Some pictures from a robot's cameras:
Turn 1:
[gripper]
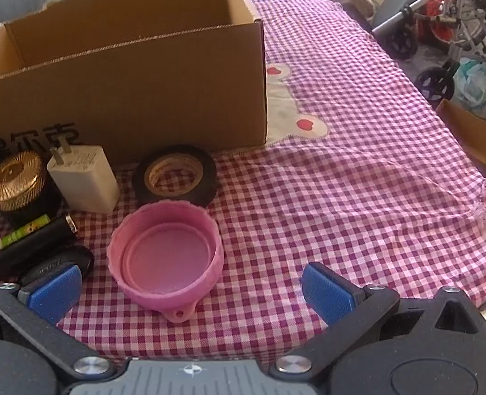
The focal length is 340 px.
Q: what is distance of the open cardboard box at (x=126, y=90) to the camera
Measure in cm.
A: 22.4
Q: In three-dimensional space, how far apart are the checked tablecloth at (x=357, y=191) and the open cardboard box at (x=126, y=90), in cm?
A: 18.0
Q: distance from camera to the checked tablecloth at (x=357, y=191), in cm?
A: 24.5
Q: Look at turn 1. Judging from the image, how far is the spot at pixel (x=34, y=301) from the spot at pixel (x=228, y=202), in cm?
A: 17.3
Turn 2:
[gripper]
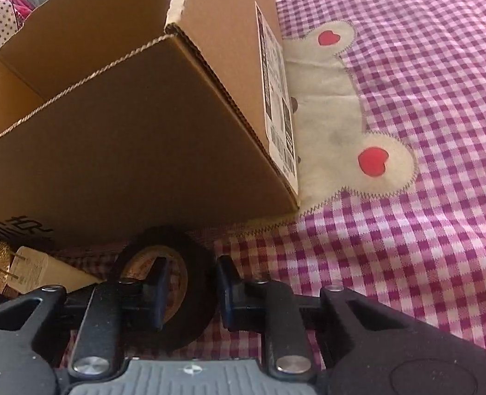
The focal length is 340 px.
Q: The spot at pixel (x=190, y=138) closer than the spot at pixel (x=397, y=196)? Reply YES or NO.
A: YES.
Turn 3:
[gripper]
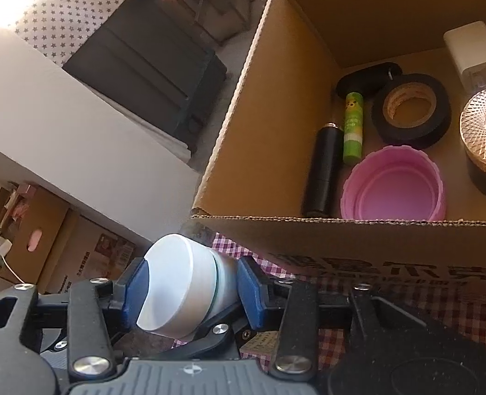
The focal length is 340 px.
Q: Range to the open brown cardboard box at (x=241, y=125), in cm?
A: 20.3
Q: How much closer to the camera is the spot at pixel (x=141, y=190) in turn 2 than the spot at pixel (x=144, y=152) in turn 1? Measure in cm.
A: 12.5
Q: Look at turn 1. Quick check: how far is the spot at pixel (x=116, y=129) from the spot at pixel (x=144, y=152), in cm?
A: 3.2
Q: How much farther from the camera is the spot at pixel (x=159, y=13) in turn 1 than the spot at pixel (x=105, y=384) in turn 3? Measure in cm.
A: 31.2
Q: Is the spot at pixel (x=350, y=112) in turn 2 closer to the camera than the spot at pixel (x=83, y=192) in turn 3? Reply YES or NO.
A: YES.
